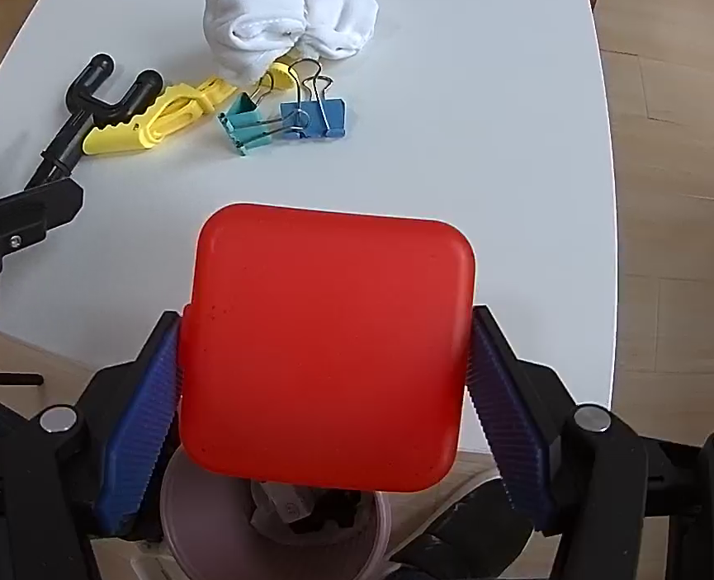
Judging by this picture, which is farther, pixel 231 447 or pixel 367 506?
pixel 367 506

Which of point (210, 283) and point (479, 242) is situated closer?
point (210, 283)

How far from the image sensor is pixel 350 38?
194 mm

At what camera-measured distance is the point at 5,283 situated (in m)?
0.200

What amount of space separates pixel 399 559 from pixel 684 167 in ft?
2.228

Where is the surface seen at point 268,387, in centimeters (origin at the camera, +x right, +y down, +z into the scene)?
(-1.8, 2.1, 10.4)

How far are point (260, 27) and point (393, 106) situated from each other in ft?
0.206

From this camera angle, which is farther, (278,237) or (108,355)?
(108,355)

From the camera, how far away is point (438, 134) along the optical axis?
192 millimetres

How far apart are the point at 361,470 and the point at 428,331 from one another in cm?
3.4

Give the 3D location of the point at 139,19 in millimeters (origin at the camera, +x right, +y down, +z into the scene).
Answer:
(-120, -145, 231)

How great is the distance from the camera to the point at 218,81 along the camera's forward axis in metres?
0.199

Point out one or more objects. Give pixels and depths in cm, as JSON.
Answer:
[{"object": "red square lid", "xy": [325, 343], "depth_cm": 10.5}, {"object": "bin", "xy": [238, 558], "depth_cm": 49.5}]

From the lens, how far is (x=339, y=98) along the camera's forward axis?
0.202m

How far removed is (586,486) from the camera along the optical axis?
0.225 ft

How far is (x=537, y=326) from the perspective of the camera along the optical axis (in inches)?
6.70

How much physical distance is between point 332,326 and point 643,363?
2.114 feet

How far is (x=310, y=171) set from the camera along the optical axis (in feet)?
0.640
